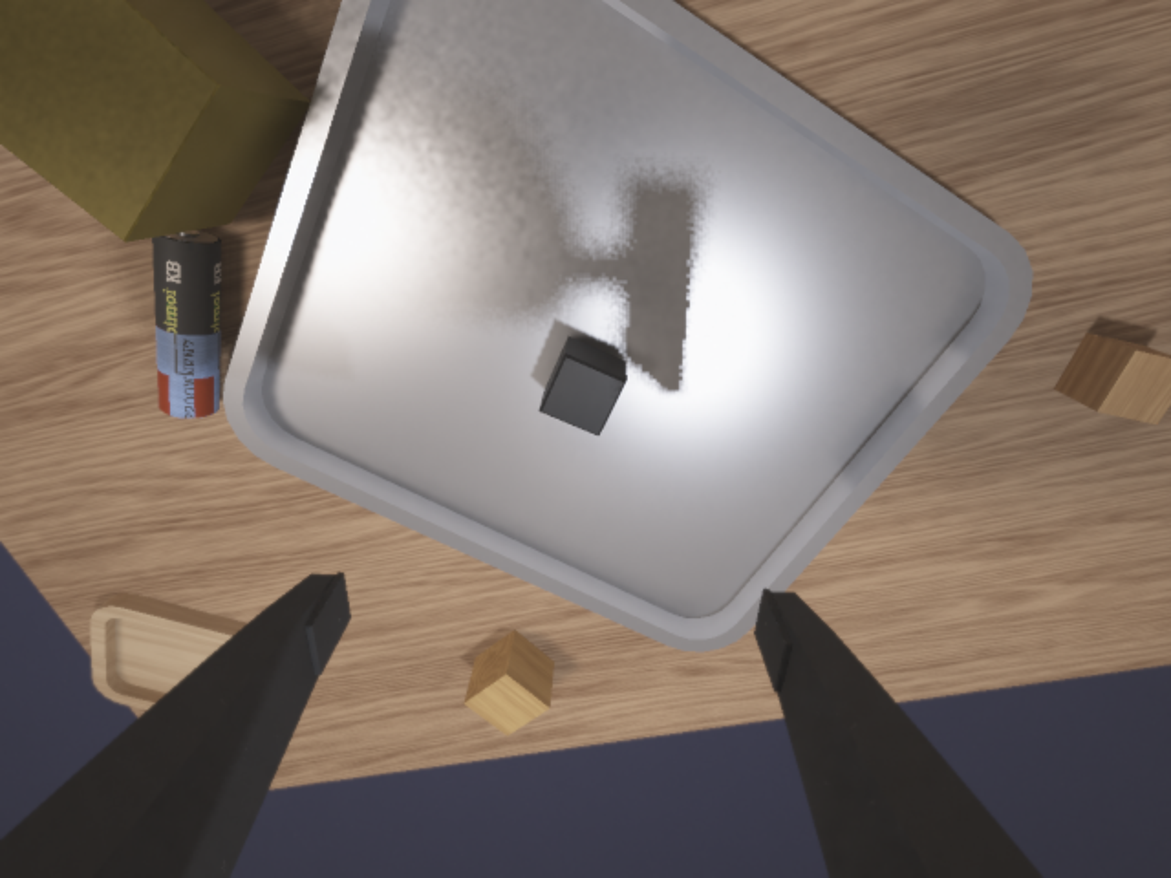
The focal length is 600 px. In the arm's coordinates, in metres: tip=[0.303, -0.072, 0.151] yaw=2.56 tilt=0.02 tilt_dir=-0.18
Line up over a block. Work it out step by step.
Block: at (584, 386)
Going straight down, the gripper lands at: (573, 426)
Gap right in the picture ≈ 0.004 m
Gap up in the picture ≈ 0.027 m
Picture right, in the arm's axes = (cos(yaw), sin(yaw)) = (cos(2.56), sin(2.56)) = (-0.836, 0.549)
Picture up, in the arm's axes = (-sin(yaw), cos(yaw)) = (-0.549, -0.836)
Move = gap right × picture right + gap up × picture up = 0.004 × (-0.836, 0.549) + 0.027 × (-0.549, -0.836) = (-0.018, -0.020) m
Goal = tip + move = (0.303, -0.072) + (-0.018, -0.020) = (0.285, -0.092) m
Length of the move = √((-0.018)² + (-0.020)²) = 0.027 m
Lined up before the move (within 0.02 m)? 0.027 ≥ 0.02, so no
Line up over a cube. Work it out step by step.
Cube: at (511, 683)
Going straight down, the gripper lands at: (573, 426)
Gap right in the picture ≈ -0.024 m
Gap up in the picture ≈ -0.121 m
Picture right, in the arm's axes = (cos(yaw), sin(yaw)) = (cos(2.56), sin(2.56)) = (-0.836, 0.549)
Picture up, in the arm's axes = (-sin(yaw), cos(yaw)) = (-0.549, -0.836)
Move = gap right × picture right + gap up × picture up = -0.024 × (-0.836, 0.549) + (-0.121) × (-0.549, -0.836) = (0.086, 0.088) m
Goal = tip + move = (0.303, -0.072) + (0.086, 0.088) = (0.389, 0.016) m
Length of the move = √(0.086² + 0.088²) = 0.123 m
Lined up before the move (within 0.02 m)? 0.123 ≥ 0.02, so no
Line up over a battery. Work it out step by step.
Battery: at (187, 322)
Going straight down, the gripper lands at: (573, 426)
Gap right in the picture ≈ -0.144 m
Gap up in the picture ≈ 0.042 m
Picture right, in the arm's axes = (cos(yaw), sin(yaw)) = (cos(2.56), sin(2.56)) = (-0.836, 0.549)
Picture up, in the arm's axes = (-sin(yaw), cos(yaw)) = (-0.549, -0.836)
Move = gap right × picture right + gap up × picture up = -0.144 × (-0.836, 0.549) + 0.042 × (-0.549, -0.836) = (0.097, -0.114) m
Goal = tip + move = (0.303, -0.072) + (0.097, -0.114) = (0.400, -0.186) m
Length of the move = √(0.097² + (-0.114)²) = 0.150 m
Lined up before the move (within 0.02 m)? 0.150 ≥ 0.02, so no
